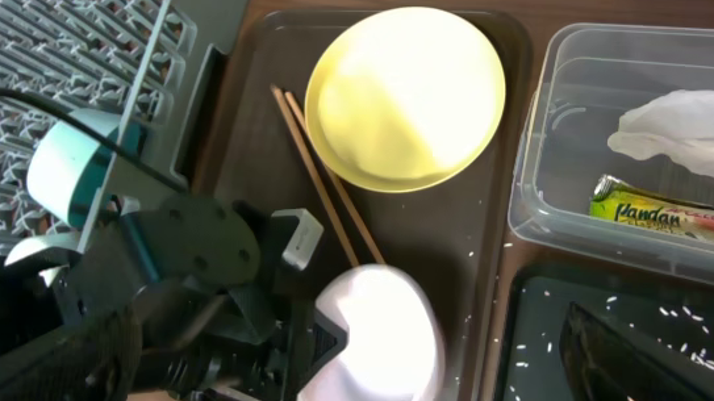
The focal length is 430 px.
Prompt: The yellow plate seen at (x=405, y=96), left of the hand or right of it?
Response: Right

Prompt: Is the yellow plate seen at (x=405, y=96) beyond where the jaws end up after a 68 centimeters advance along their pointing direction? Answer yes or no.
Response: No

